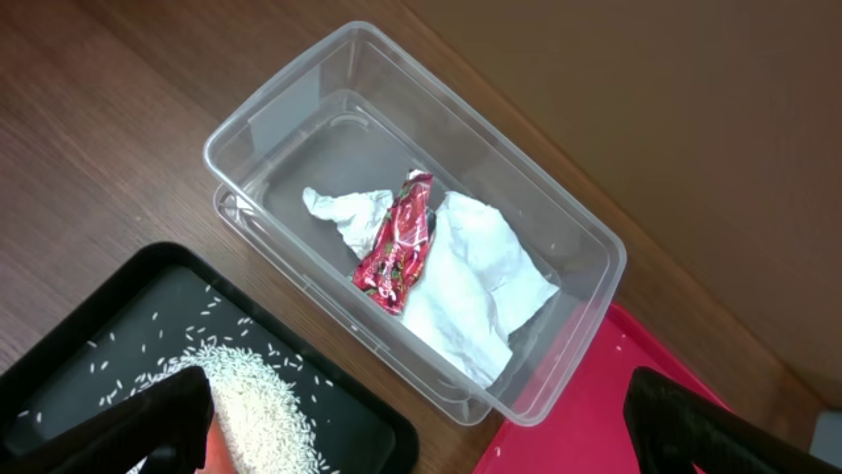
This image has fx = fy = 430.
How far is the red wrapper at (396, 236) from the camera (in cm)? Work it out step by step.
Physical size ≈ 4.9 cm
Endpoints: (379, 227), (426, 252)
Apparent size = √((426 − 379)² + (252 − 227)²) = 53 px
Distance from the camera = focal length × physical size ÷ apparent size = 430 × 4.9 ÷ 53 = 39.8 cm
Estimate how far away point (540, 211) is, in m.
0.406
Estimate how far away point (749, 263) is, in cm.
46.7
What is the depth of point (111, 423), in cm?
6.8
